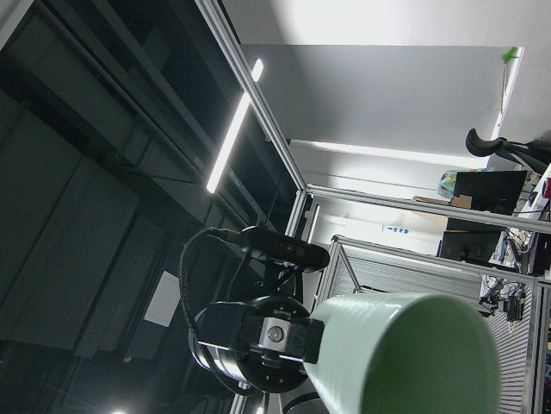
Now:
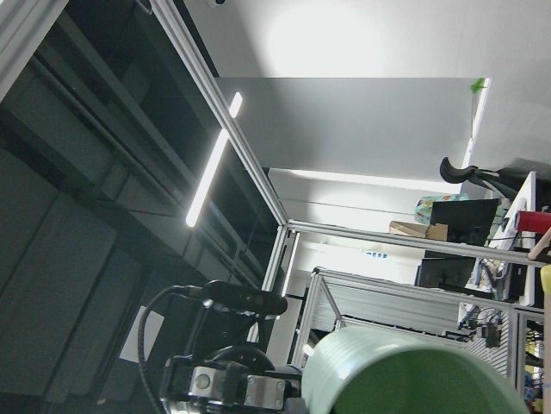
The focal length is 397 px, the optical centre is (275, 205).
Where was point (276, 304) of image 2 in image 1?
moved
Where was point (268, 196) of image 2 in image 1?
[285, 157]
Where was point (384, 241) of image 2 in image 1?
[406, 207]
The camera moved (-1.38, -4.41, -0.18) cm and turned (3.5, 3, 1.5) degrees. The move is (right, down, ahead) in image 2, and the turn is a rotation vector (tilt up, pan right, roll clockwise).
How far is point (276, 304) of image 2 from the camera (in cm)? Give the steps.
Match in image 1: it moved, so can't triangulate
Depth: about 37.4 cm
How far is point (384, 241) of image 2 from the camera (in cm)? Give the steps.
Match in image 1: (406, 207)
Lens distortion: small
Without the rotation = (406, 207) rotated by (-3.5, -3, -1.5) degrees = (384, 228)
Parallax in y = 228 - 241 = -13 px
Pixels from centre = 228 - 205 = 23 px
Depth = (focal length * move down - pixels from centre * move ahead) / parallax = (397 * (-4.41) - 23 * (-0.18)) / (-13) = (-1750.77 - (-4.14)) / (-13) = -1746.63 / (-13) = 134.4 cm
